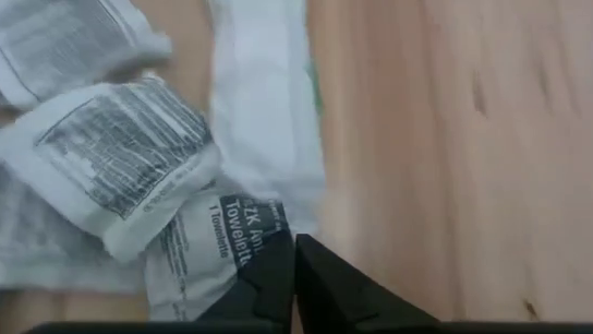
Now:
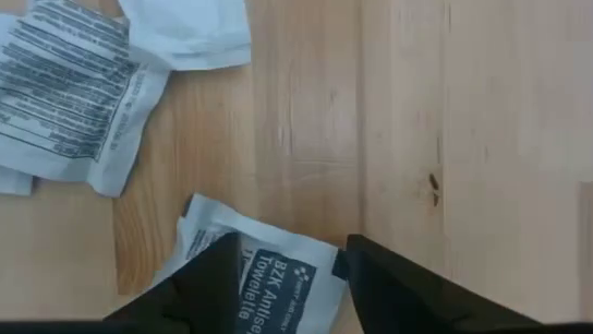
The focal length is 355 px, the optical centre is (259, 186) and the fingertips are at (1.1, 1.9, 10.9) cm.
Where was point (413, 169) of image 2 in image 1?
[510, 298]
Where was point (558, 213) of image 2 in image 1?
out of view
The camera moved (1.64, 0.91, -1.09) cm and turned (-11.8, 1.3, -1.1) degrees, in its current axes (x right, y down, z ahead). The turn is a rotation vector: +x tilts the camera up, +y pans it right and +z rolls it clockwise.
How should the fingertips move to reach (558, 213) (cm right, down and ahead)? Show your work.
Same point in image 1: out of view, so can't triangulate
Depth: about 10.4 cm
Right of the camera = (x - centre x) * depth / focal length = (558 - 259) * 10.4 / 355 = 8.8 cm
Down from the camera = (y - centre y) * depth / focal length = (213 - 186) * 10.4 / 355 = 0.8 cm
From the fingertips = (right, down, depth) - fingertips = (8.8, 0.8, 10.4) - (1.1, 1.9, 10.9) = (7.7, -1.1, -0.5) cm
Between the fingers? no
